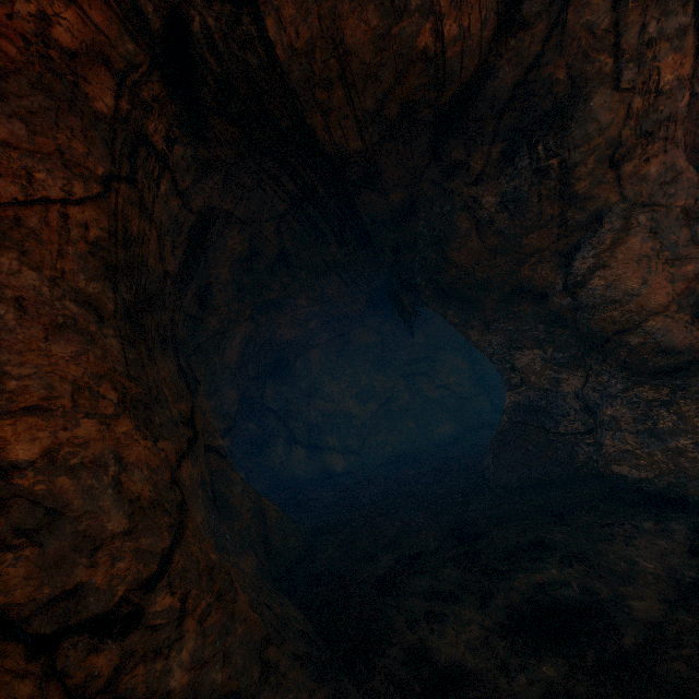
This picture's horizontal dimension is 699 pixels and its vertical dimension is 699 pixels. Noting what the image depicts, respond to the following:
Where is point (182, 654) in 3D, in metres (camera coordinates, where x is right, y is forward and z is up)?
(-0.88, 1.85, -1.61)

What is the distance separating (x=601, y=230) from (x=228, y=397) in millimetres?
7432

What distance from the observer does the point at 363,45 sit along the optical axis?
2.81 metres

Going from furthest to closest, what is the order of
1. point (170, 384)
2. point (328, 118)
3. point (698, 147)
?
point (698, 147) > point (328, 118) > point (170, 384)

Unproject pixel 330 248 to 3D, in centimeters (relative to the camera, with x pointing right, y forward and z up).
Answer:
(-37, 684, 198)

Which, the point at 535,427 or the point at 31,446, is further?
the point at 535,427

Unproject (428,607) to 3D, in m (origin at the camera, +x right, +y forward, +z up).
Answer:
(0.62, 2.75, -2.04)

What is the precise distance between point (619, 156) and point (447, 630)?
15.5ft

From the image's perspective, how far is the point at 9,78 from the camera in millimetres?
2033

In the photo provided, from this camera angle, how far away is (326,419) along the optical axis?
36.8ft

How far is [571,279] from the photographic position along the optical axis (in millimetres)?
4320

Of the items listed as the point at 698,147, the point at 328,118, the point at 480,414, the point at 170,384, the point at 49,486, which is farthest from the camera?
the point at 480,414

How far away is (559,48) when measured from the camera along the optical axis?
331cm

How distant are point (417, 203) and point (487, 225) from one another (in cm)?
133

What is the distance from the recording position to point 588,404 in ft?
16.5

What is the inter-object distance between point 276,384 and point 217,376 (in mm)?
3309

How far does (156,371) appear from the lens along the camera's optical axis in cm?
285

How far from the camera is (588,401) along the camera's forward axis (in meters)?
4.98

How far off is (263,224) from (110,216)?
3247mm

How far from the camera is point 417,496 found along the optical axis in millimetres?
6332

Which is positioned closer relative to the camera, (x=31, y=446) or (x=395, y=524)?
(x=31, y=446)

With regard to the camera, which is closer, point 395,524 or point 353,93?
point 353,93

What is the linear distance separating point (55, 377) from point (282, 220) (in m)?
4.31
